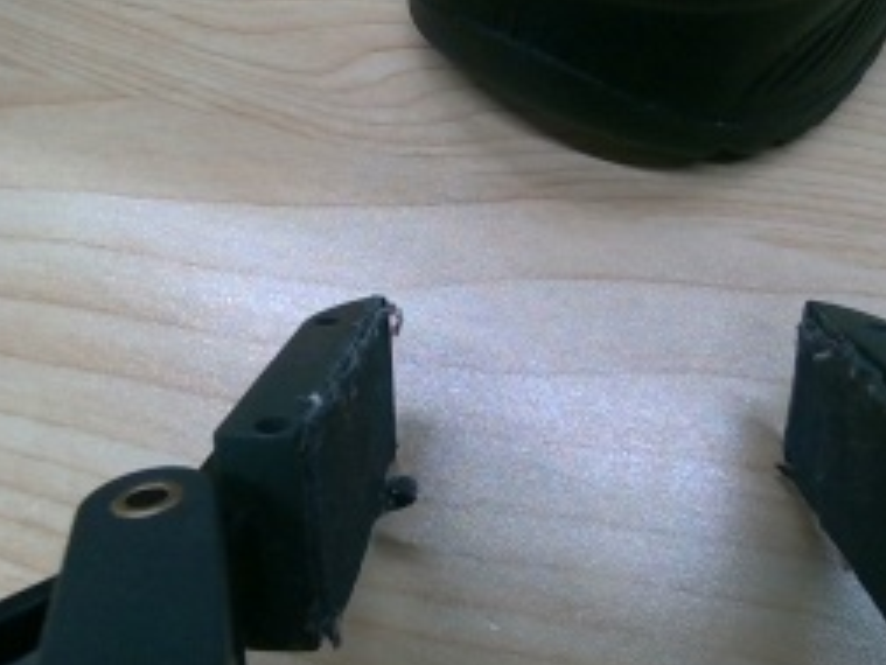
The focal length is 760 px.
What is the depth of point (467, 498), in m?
0.105
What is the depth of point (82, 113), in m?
0.139
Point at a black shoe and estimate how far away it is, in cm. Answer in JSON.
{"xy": [674, 29], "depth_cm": 11.3}
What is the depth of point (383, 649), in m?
0.095
